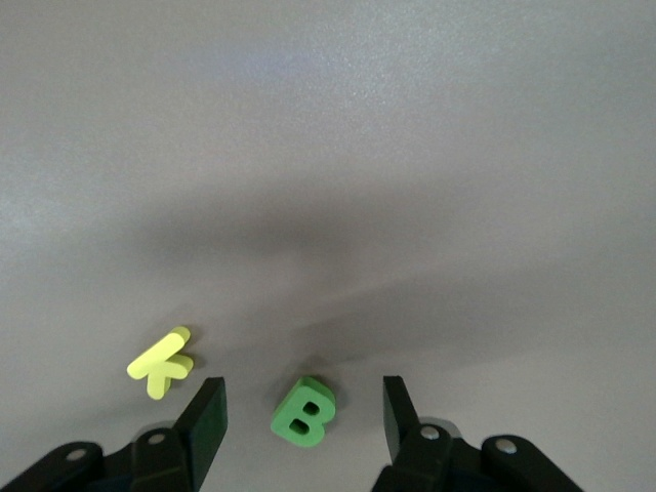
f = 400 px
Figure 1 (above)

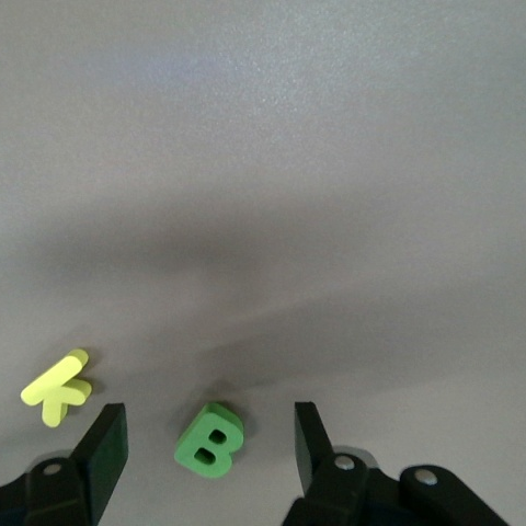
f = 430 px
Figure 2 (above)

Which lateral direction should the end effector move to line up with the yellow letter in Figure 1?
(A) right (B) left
(B) left
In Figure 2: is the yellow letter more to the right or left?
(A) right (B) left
(B) left
